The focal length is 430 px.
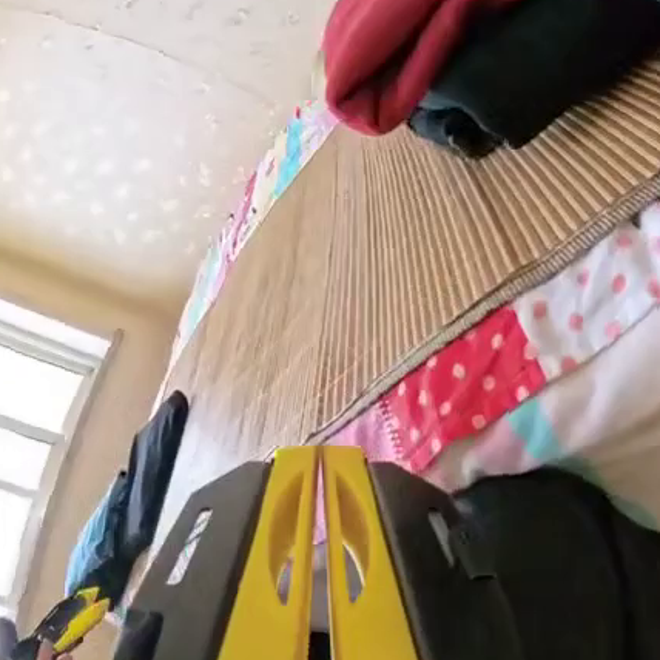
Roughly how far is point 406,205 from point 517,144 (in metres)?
0.155

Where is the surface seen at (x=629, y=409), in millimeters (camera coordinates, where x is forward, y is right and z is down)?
(176, 142, 28)

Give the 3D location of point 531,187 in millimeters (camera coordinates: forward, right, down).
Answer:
(261, 125, -96)

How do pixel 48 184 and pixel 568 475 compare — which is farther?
pixel 48 184

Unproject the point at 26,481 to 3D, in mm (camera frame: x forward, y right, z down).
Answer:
(1612, -1411, 610)

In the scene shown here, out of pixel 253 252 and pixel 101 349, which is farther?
pixel 101 349

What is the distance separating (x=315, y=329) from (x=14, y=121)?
2012mm

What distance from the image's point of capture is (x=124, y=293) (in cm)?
221.3

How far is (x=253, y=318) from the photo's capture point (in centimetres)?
73.4

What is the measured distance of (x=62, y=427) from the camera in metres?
1.865

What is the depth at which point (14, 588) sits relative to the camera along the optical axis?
47.12 inches

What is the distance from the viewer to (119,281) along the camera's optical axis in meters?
2.165

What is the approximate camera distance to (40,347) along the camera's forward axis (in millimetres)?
2029

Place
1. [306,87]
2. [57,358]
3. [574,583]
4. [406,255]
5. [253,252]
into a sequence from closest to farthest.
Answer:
[574,583] → [406,255] → [253,252] → [306,87] → [57,358]

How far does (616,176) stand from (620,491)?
0.601 ft

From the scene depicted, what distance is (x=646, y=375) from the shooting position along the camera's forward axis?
168mm

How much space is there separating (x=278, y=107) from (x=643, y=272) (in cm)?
168.2

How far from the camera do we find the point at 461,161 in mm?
360

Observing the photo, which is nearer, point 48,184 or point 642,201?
point 642,201

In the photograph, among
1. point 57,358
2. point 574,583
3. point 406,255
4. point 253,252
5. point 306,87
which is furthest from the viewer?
point 57,358

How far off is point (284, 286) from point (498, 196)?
1.349ft

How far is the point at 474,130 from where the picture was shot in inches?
12.74

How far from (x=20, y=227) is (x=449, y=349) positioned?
243.2cm
